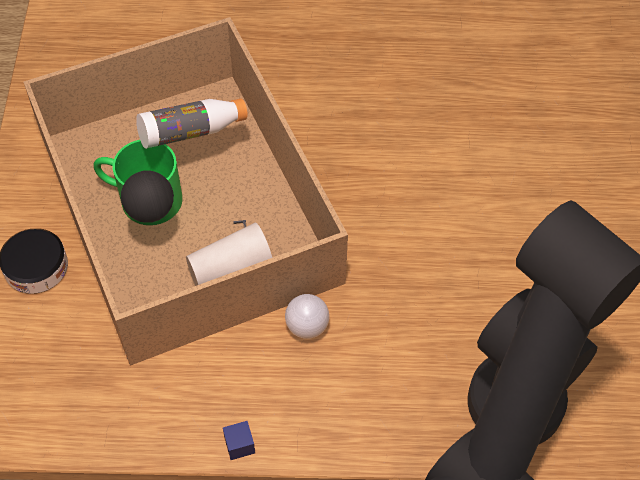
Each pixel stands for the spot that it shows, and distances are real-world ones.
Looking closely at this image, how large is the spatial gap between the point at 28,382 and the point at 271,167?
0.45 metres

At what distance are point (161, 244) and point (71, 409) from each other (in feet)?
0.84

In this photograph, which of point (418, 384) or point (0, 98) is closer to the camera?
point (418, 384)

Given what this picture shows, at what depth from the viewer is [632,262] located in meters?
1.07

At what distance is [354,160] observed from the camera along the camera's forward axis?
1566 millimetres

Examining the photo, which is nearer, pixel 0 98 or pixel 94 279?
pixel 94 279

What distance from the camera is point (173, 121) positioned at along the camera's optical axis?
4.727 ft

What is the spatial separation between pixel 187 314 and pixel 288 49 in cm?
52.0

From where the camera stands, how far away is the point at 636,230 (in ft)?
4.94

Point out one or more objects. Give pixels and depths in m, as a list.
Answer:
- can (33, 260): 1.431 m
- block (239, 440): 1.303 m

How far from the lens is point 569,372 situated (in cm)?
114.9

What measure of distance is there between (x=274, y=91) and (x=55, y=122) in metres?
0.32

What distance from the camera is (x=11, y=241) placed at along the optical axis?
1447 millimetres

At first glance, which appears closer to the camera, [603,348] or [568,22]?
[603,348]

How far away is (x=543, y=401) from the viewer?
1.15m

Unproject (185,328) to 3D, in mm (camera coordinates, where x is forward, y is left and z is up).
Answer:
(1372, 168, -111)

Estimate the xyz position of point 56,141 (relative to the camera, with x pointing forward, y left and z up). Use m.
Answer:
(1.577, 0.379, 0.142)

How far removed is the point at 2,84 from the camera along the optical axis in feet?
8.21
